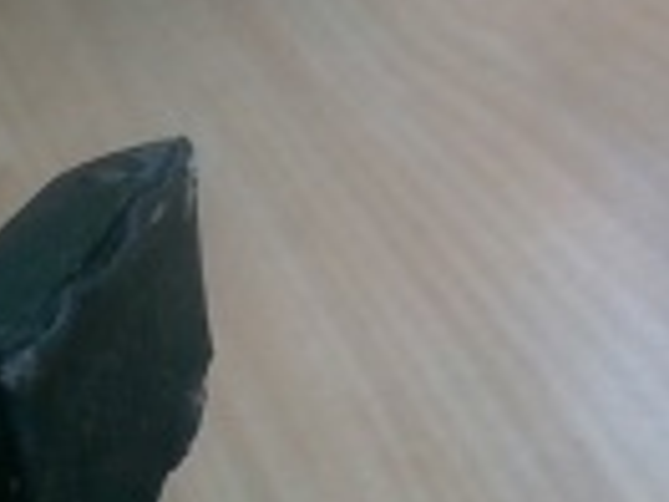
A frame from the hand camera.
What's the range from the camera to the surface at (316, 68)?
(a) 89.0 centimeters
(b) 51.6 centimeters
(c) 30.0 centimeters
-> c
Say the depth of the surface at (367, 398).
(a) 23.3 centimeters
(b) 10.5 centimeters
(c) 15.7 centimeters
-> a
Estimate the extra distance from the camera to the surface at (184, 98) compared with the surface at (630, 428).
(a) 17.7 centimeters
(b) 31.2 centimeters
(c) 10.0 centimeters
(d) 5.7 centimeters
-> c
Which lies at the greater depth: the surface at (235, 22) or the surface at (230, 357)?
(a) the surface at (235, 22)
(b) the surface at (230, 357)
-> a
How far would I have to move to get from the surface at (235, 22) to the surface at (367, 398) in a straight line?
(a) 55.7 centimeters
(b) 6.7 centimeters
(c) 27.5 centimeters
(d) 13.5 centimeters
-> d
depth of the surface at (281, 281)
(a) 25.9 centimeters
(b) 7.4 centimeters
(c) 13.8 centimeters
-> a
